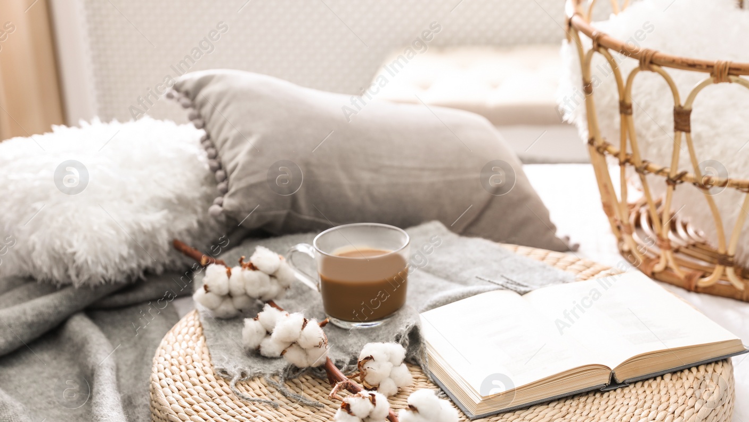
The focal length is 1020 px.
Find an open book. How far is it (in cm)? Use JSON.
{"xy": [564, 341], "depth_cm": 91.4}
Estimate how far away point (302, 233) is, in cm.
119.1
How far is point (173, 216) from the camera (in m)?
1.139
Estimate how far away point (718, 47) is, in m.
1.145
